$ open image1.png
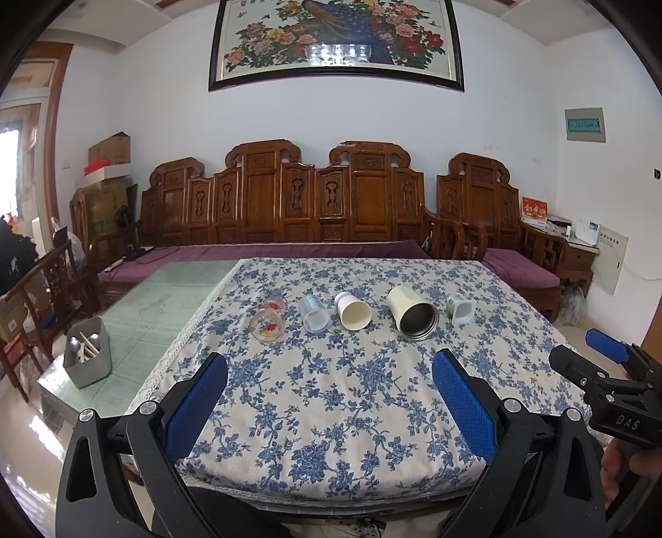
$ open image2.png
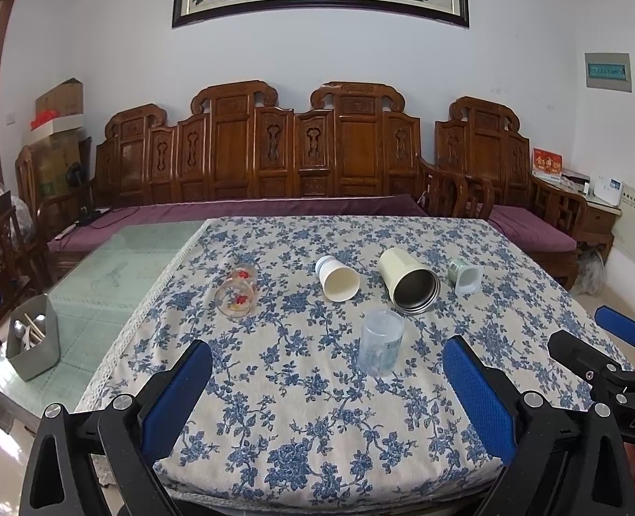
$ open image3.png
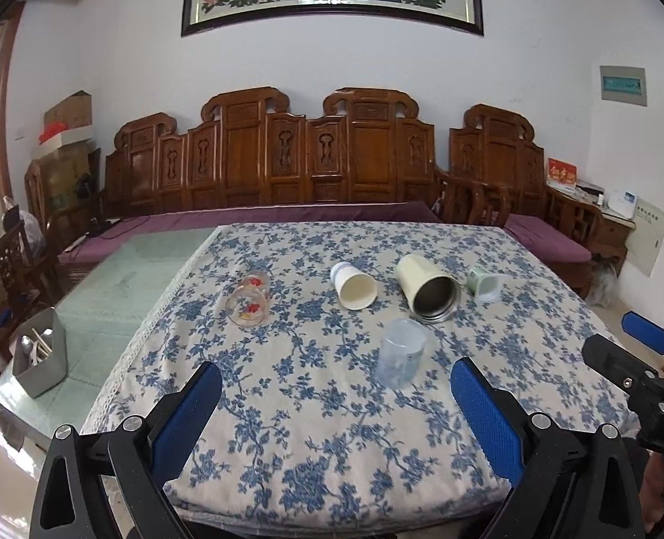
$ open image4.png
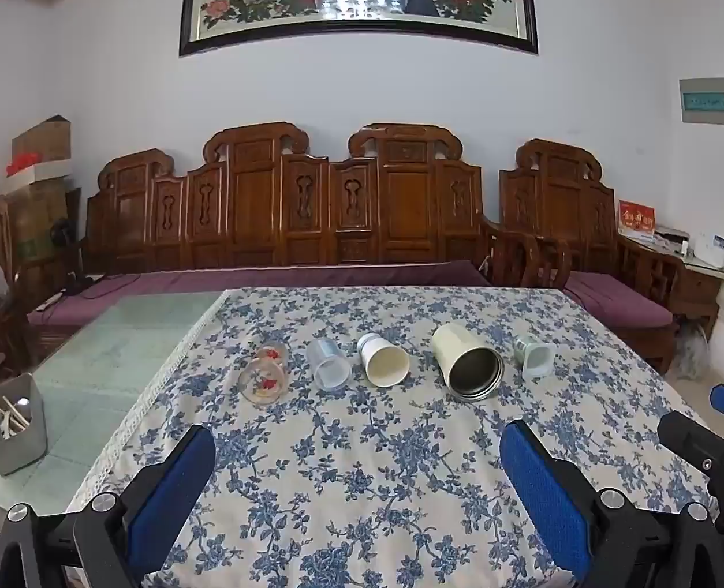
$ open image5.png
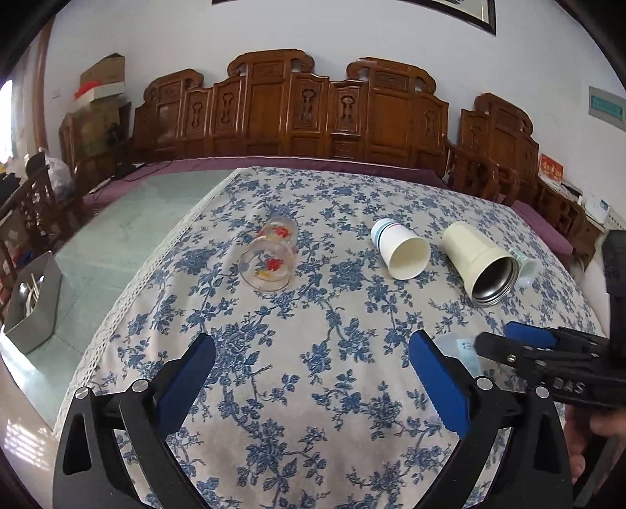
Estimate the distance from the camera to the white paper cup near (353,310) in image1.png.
Somewhere near 55 cm.
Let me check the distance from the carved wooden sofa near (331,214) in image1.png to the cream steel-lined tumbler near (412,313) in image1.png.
116 cm
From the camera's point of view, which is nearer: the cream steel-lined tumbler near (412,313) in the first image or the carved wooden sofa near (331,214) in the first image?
The cream steel-lined tumbler, I think.
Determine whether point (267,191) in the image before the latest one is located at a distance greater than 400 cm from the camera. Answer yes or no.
No
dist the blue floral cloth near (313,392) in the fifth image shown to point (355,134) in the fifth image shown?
I get 132 cm.
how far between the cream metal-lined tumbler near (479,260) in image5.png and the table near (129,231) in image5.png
Estimated: 65 cm.
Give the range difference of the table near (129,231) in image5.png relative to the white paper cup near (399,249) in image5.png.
Around 11 cm deeper.
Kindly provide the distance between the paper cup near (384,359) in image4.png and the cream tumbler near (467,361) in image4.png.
Best guess: 13 cm.
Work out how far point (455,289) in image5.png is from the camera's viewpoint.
Estimated at 32 cm.
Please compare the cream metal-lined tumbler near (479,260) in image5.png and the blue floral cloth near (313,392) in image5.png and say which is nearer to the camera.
The closer one is the blue floral cloth.
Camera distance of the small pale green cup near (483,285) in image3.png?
Maybe 51 cm.
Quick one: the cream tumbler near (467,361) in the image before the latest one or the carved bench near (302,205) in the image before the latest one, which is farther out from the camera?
Probably the carved bench.
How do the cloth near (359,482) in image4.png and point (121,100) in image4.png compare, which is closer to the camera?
The cloth near (359,482) in image4.png sits closer.
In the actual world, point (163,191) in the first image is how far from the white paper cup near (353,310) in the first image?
I get 184 cm.
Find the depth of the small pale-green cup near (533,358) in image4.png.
Depth: 56 cm.
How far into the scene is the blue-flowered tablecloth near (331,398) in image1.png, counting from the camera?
Approximately 38 cm.
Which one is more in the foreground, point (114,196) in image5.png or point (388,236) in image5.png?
Looks like point (388,236) in image5.png.
